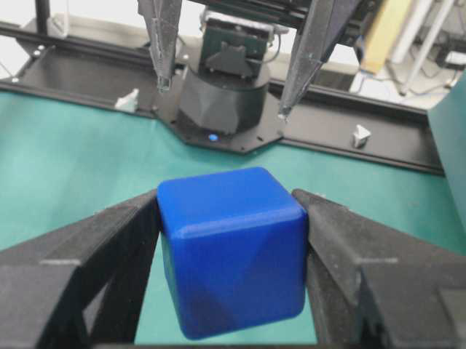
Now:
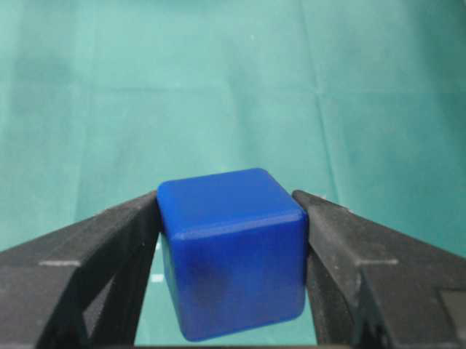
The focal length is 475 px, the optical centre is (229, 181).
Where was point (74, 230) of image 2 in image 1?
on the gripper
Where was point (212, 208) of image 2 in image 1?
moved
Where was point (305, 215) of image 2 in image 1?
on the gripper
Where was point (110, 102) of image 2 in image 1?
hidden
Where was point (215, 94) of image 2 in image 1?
hidden
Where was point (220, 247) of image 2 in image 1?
moved
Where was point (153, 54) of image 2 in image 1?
hidden
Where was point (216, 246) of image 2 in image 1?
moved
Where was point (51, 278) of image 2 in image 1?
on the gripper
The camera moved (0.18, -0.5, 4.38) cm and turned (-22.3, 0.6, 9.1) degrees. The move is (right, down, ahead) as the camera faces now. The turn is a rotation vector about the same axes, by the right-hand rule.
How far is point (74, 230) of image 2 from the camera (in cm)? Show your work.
In image 1: it moves with the camera, so can't triangulate
Depth ~ 10.7 cm
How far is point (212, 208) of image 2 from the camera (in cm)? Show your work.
In image 1: it moved, so can't triangulate
Depth ~ 13.2 cm
